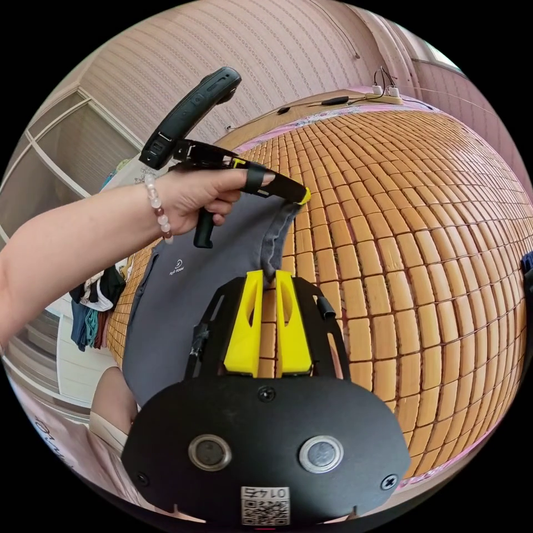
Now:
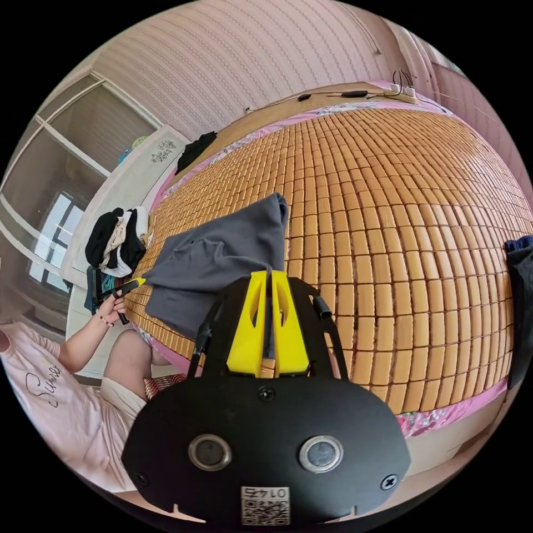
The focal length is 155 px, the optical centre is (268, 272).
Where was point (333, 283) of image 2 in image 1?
hidden
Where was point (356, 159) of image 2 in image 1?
[343, 172]
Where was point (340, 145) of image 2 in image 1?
[322, 157]
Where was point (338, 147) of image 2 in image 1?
[320, 159]
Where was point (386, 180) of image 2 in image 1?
[384, 198]
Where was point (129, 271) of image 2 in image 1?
[111, 305]
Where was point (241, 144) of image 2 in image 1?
hidden
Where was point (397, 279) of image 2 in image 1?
[405, 348]
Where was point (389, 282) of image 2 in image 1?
[394, 354]
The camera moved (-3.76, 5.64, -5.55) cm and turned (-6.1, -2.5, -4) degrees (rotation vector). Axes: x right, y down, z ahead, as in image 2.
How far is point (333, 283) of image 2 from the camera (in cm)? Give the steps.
Match in image 1: hidden, so can't triangulate
Depth by eye ≈ 19.3 cm
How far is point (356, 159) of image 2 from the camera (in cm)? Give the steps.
Match in image 1: (343, 172)
Lens distortion: too large to triangulate
Depth by eye ≈ 24.9 cm
